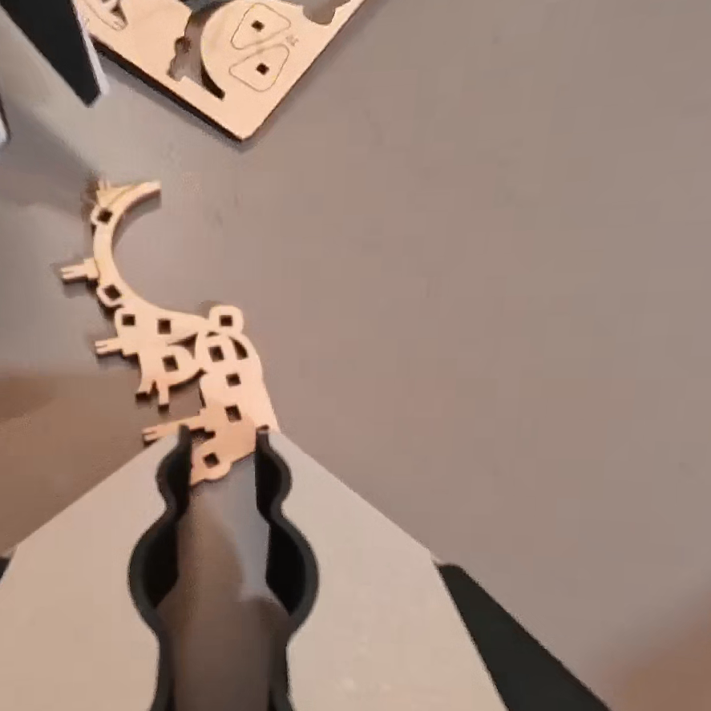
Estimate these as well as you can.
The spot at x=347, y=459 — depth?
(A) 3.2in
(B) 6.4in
B
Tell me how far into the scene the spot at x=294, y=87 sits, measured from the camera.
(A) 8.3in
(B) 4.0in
A
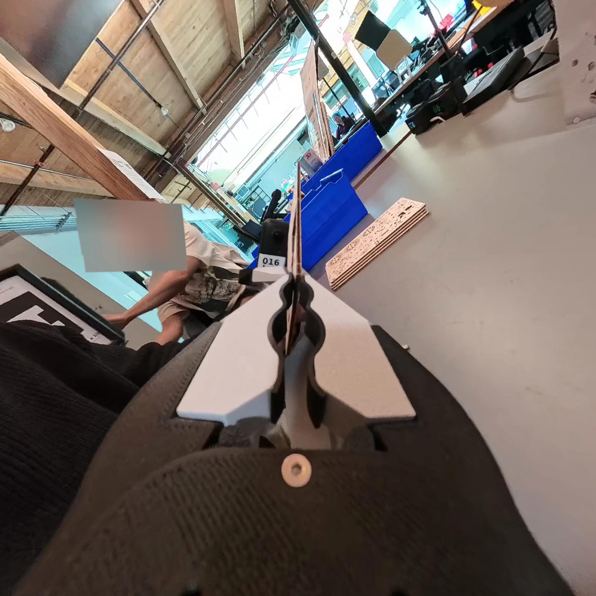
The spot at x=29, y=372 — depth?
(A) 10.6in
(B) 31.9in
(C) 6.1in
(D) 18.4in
A
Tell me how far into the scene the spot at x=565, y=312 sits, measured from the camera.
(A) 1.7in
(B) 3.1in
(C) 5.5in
C
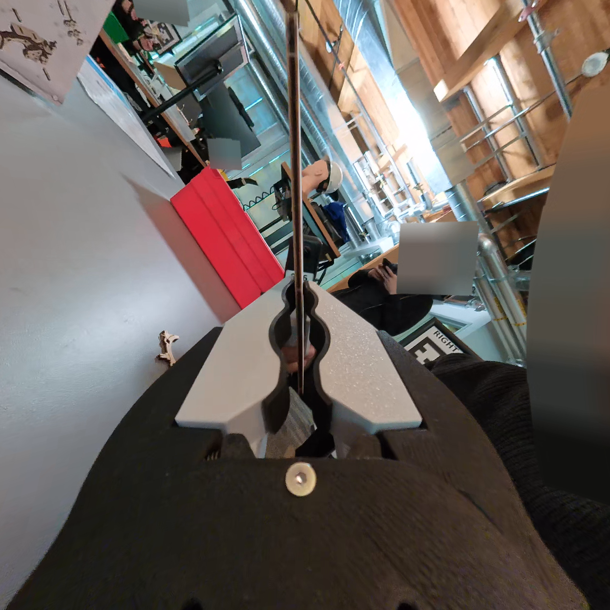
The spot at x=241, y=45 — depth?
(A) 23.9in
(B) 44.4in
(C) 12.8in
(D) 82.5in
B
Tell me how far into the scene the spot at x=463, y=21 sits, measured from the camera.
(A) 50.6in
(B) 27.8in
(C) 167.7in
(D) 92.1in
D
